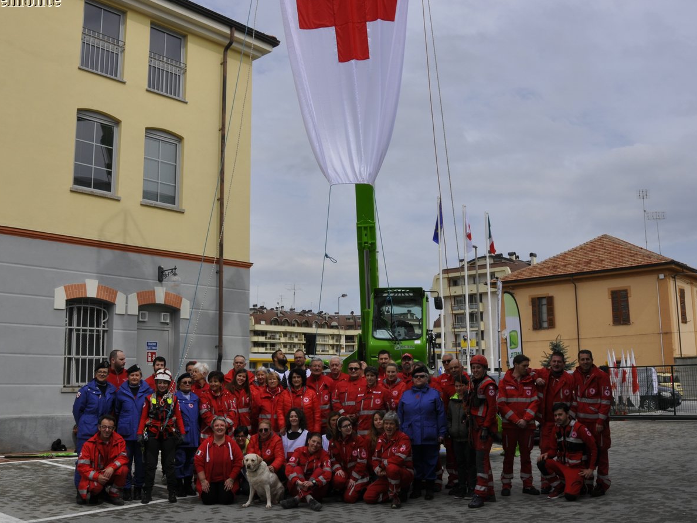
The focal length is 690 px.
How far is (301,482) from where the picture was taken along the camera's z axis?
29.6 ft

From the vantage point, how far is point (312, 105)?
12.3 metres

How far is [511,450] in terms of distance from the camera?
32.2ft

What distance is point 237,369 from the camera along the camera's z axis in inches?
430

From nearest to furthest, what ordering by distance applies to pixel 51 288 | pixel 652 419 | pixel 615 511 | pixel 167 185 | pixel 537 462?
1. pixel 615 511
2. pixel 537 462
3. pixel 51 288
4. pixel 167 185
5. pixel 652 419

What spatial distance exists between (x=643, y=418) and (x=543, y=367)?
1332cm

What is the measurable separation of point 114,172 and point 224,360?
5401mm

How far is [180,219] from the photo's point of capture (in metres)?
17.2

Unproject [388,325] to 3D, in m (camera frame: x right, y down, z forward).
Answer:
(0.95, 1.52, 16.48)

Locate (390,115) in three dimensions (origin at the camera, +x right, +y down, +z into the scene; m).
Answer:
(0.74, -2.58, 12.19)

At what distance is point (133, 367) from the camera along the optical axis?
995 centimetres

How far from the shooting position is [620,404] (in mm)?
23793

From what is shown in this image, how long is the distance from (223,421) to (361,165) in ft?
16.9

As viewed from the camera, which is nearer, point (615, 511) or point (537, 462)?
point (615, 511)

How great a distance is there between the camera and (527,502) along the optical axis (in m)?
9.15

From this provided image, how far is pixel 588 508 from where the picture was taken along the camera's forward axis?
8495 millimetres

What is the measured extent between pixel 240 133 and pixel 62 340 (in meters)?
7.33

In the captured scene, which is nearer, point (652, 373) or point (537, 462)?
point (537, 462)

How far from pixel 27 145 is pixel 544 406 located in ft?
37.9

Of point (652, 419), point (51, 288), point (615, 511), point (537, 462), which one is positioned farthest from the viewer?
point (652, 419)

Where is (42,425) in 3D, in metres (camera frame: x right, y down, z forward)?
(-6.28, 3.36, 13.98)

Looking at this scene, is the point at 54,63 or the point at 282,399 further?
the point at 54,63

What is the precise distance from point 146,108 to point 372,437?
1084cm
